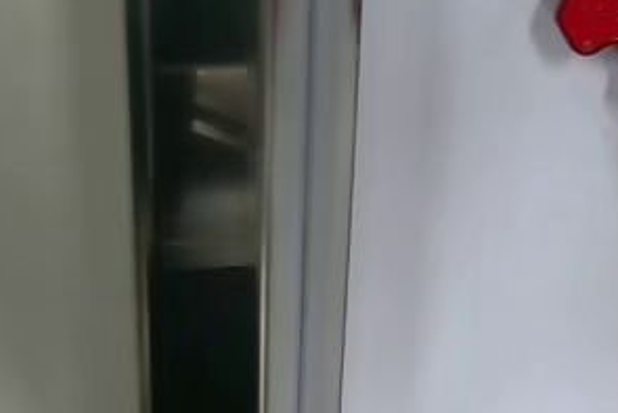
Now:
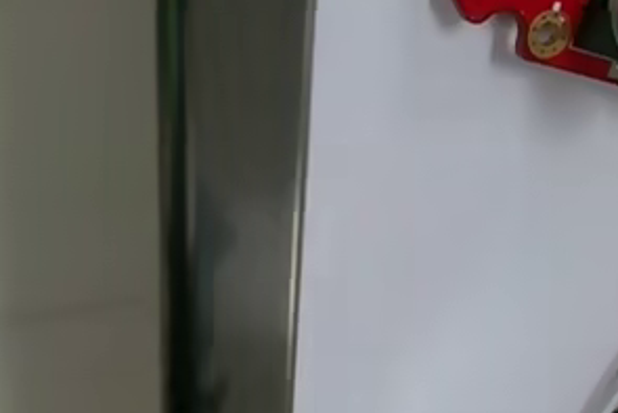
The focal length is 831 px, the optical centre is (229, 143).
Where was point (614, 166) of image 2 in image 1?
out of view
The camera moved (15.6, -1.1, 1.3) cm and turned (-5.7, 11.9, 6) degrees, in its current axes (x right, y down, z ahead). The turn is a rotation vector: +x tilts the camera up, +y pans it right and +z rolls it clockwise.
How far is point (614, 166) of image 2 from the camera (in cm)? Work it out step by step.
In image 1: out of view, so can't triangulate
Depth ≈ 16.8 cm
